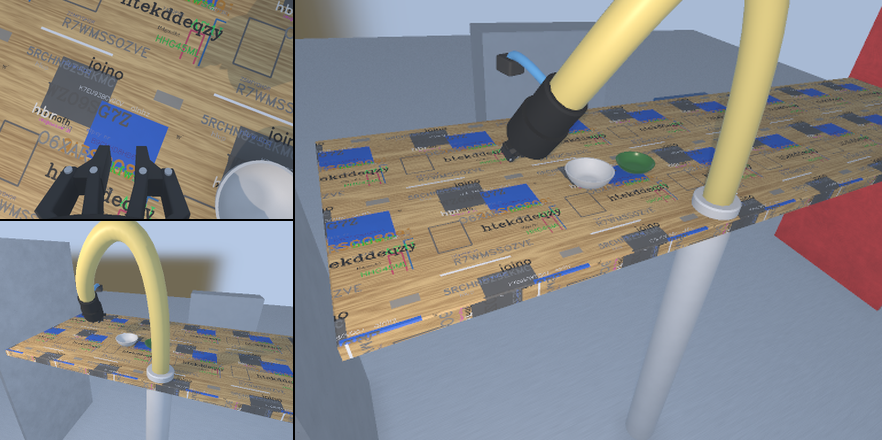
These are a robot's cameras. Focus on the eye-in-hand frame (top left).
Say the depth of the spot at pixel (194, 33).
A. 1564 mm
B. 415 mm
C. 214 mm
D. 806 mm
C
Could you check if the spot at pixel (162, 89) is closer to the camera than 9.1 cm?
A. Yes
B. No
B
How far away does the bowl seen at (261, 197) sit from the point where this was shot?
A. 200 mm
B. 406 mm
A
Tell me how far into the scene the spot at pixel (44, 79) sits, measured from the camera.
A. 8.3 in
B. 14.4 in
A
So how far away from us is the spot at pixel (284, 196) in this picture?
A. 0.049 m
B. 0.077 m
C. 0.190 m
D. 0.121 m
C
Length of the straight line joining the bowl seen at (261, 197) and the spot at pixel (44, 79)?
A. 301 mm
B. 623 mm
A
